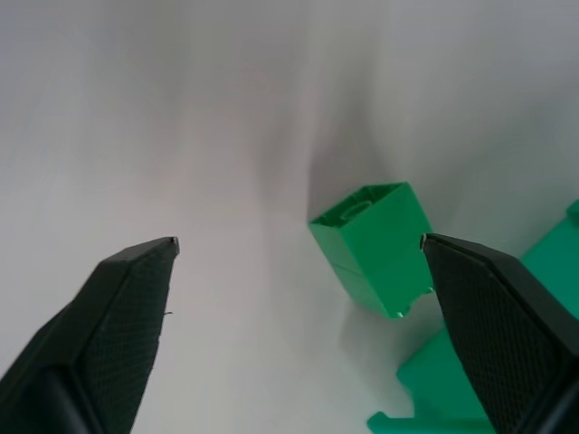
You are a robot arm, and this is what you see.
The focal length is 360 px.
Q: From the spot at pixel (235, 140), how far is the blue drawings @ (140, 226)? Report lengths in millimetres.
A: No blue drawings in view.
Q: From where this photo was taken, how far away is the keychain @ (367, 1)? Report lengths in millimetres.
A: Keychain not visible.
Q: Could you work out the distance between the spot at pixel (300, 14) and the spot at pixel (137, 357)? Report lengths in millimetres.
A: 144 mm.
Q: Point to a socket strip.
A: Socket strip not found.
